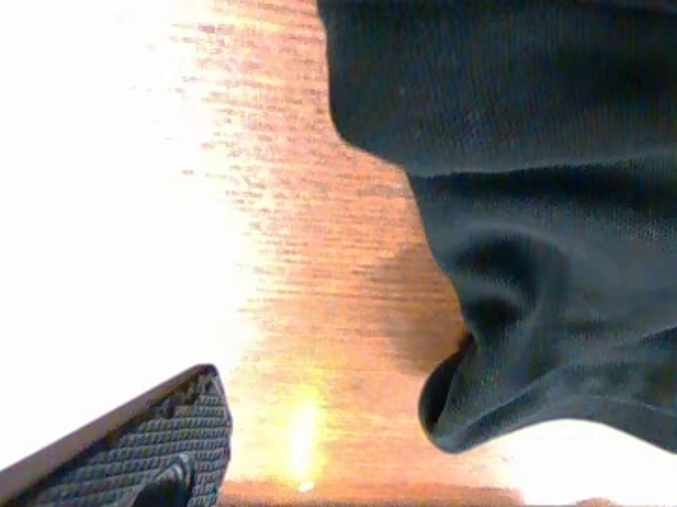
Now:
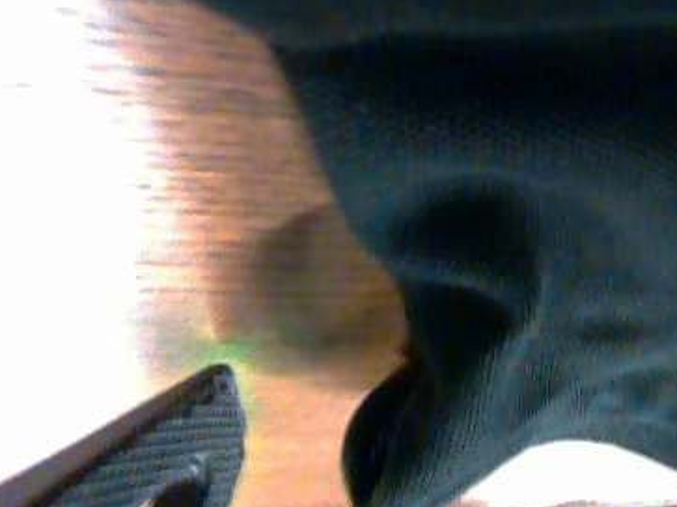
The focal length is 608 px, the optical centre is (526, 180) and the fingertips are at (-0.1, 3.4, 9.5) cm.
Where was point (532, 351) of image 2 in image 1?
[536, 335]
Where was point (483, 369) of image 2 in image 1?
[504, 338]
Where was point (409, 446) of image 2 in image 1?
[461, 385]
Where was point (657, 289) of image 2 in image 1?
[611, 299]
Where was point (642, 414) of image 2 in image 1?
[618, 395]
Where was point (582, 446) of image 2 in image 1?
[583, 427]
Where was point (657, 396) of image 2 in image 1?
[627, 380]
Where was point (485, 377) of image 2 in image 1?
[506, 342]
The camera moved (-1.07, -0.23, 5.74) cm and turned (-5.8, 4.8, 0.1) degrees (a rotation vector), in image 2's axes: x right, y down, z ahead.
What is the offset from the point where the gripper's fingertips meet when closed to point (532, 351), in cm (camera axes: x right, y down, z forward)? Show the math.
Match in image 1: (536, 335)
Lens distortion: small
With the camera's turn undone = (536, 335) rotated by (5.8, -4.8, -0.1) degrees = (485, 271)
Parallax in y = 271 - 351 = -80 px
Pixels from centre = 271 - 180 = 91 px
Depth = (focal length * move down - pixels from centre * move ahead) / parallax = (608 * (-0.23) - 91 * 5.74) / (-80) = (-139.84 - 522.34) / (-80) = -662.18 / (-80) = 8.3 cm
Right of the camera = (x - centre x) * depth / focal length = (532 - 526) * 8.3 / 608 = 0.1 cm
Down from the camera = (y - centre y) * depth / focal length = (351 - 180) * 8.3 / 608 = 2.3 cm
Offset = (right, down, depth) - fingertips = (0.1, 2.3, 8.3) - (-0.1, 3.4, 9.5) = (0.2, -1.1, -1.2) cm
Between the fingers? maybe
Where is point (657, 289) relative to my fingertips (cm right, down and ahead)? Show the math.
Match in image 1: (611, 299)
Lens distortion: small
With the camera's turn undone = (611, 299) rotated by (5.8, -4.8, -0.1) degrees = (559, 235)
Parallax in x = 559 - 657 = -98 px
Pixels from centre = 559 - 526 = 33 px
Depth = (focal length * move right - pixels from centre * move ahead) / parallax = (608 * (-1.07) - 33 * 5.74) / (-98) = (-650.56 - 189.42) / (-98) = -839.98 / (-98) = 8.6 cm
Right of the camera = (x - centre x) * depth / focal length = (657 - 526) * 8.6 / 608 = 1.9 cm
Down from the camera = (y - centre y) * depth / focal length = (289 - 180) * 8.6 / 608 = 1.5 cm
Offset = (right, down, depth) - fingertips = (1.9, 1.5, 8.6) - (-0.1, 3.4, 9.5) = (2.0, -1.9, -0.9) cm
Between the fingers? no
